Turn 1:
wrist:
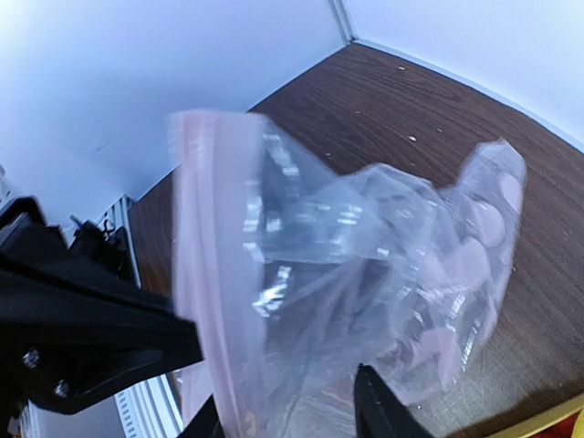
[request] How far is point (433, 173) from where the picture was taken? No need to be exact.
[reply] 41 cm.
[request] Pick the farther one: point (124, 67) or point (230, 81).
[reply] Point (230, 81).
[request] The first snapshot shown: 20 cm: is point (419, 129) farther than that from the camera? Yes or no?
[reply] Yes.
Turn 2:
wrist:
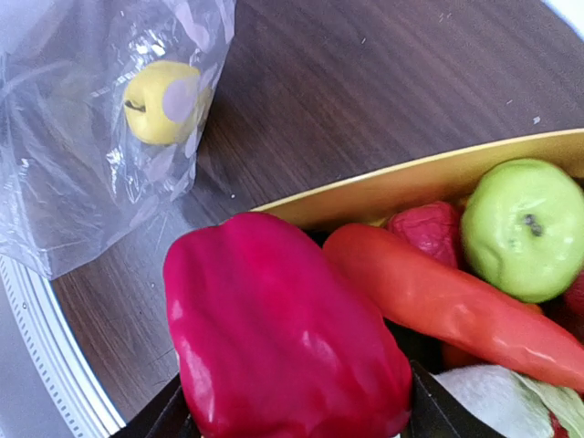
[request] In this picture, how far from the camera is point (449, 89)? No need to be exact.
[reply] 24 cm.
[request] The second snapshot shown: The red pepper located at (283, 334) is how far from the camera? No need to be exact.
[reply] 8 cm.
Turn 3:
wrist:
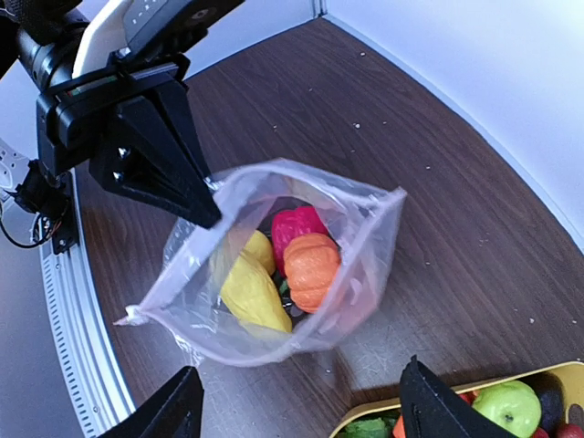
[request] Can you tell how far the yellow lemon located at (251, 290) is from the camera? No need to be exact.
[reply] 31 cm.
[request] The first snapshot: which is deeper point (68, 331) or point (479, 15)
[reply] Point (479, 15).
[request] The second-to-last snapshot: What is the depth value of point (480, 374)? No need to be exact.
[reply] 11 cm.
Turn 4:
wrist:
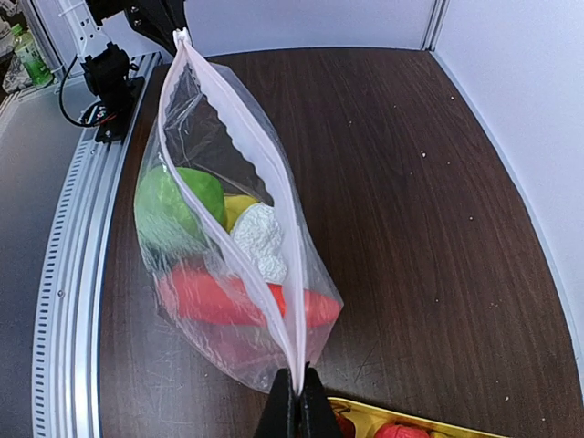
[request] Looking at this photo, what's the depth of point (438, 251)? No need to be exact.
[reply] 41 cm.
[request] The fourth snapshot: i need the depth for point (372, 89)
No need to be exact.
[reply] 59 cm.
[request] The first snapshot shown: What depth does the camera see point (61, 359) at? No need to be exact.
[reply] 8 cm.
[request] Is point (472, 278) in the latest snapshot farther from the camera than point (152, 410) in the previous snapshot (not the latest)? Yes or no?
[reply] Yes.
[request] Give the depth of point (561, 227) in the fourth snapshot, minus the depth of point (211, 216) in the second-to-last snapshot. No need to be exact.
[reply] 24 cm.
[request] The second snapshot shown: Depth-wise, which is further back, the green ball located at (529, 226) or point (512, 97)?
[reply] Point (512, 97).
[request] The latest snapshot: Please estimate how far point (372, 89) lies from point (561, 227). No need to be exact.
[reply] 45 cm.
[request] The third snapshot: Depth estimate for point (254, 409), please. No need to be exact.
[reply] 34 cm.
